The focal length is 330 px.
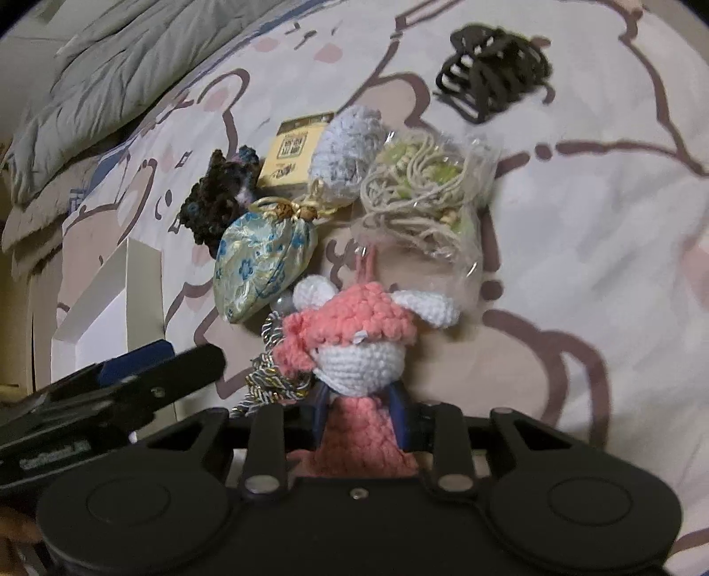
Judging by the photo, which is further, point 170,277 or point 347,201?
point 170,277

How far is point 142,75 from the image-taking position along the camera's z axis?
430 mm

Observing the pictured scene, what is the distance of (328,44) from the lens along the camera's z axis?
283 millimetres

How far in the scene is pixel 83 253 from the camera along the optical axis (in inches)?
17.52

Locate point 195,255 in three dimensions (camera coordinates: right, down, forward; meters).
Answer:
(-0.159, -0.051, 0.287)

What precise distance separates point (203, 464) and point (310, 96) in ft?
1.064

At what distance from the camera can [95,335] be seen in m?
0.373

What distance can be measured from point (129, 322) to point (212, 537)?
0.949 feet

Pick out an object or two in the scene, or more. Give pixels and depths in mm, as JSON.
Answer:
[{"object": "crochet doll", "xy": [359, 350], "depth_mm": 130}, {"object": "tassel", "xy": [270, 377], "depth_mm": 169}]

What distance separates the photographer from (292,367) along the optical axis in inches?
5.82

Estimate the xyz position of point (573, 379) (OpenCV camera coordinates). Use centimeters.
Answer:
(11.0, 3.7, 14.4)

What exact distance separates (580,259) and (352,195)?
5.71 inches

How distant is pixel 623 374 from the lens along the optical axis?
0.132m

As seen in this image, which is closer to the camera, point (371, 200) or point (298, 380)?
point (298, 380)

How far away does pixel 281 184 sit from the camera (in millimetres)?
229

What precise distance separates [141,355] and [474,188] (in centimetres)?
21.9

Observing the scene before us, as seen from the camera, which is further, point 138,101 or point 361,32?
point 138,101

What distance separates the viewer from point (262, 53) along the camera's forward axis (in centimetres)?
32.6
